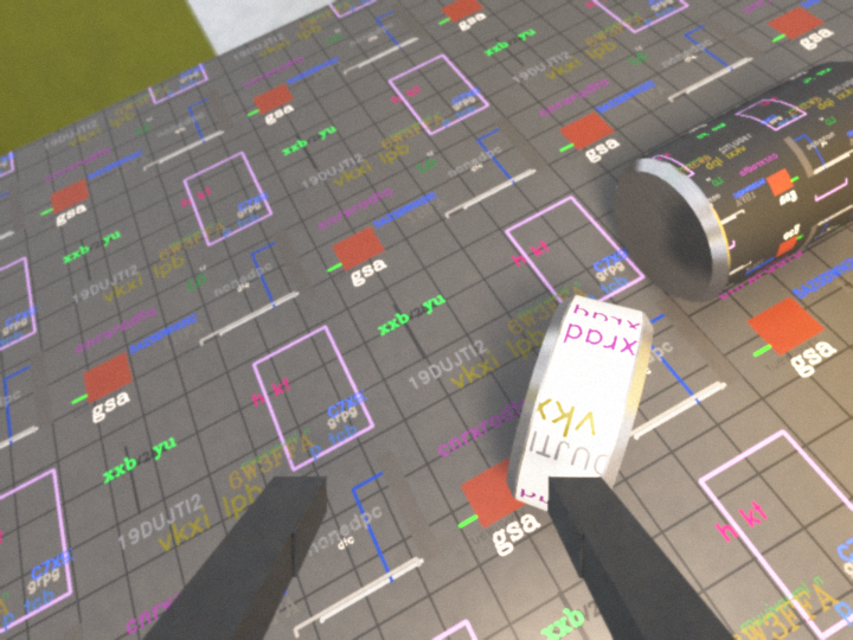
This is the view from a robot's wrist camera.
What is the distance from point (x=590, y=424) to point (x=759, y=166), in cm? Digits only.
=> 13.5
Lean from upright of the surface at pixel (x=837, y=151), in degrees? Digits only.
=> 59
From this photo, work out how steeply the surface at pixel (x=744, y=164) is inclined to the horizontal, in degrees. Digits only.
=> 10
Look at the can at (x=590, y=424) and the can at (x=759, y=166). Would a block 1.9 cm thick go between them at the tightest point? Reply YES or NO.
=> YES
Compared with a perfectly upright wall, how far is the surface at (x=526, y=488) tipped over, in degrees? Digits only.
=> 18
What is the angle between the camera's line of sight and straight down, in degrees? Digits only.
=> 29
